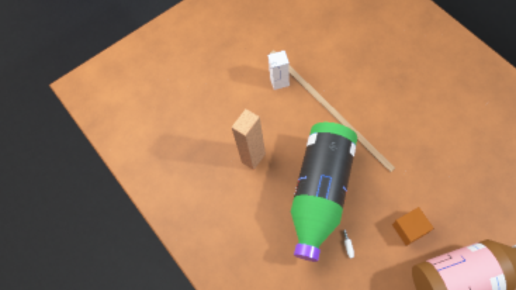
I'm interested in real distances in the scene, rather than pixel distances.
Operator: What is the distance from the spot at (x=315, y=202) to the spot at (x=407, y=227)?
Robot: 12.3 centimetres
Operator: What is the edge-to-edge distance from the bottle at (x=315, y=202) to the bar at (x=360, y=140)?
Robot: 1.8 centimetres
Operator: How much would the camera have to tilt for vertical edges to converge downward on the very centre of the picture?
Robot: 25 deg
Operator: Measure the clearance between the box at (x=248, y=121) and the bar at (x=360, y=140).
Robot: 11.3 centimetres
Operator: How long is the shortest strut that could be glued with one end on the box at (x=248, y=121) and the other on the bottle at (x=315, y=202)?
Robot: 5.6 centimetres
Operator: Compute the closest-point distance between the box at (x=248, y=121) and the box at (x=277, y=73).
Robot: 9.7 centimetres
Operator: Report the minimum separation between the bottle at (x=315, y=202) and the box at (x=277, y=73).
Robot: 9.3 centimetres
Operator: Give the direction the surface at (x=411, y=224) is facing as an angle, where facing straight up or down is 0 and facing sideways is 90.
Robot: 1 deg
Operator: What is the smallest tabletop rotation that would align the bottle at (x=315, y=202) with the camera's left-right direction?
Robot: 75 deg
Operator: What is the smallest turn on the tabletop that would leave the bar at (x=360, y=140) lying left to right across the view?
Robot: 51 deg
